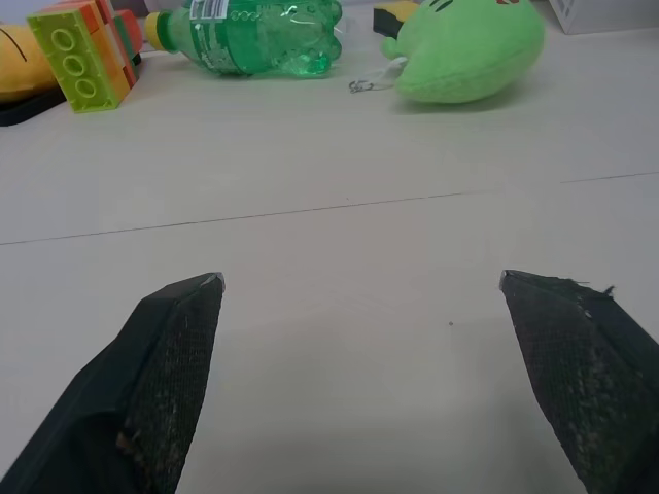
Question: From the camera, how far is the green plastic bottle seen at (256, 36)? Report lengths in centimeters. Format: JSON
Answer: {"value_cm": 31}

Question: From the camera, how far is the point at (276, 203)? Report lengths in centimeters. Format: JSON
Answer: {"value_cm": 20}

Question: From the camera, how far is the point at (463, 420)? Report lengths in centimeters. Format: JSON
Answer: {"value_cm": 11}

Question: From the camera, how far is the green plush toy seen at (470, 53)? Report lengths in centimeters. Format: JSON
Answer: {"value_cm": 22}

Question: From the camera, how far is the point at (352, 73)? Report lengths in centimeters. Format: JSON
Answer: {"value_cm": 32}

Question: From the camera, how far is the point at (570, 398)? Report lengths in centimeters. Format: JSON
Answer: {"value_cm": 7}

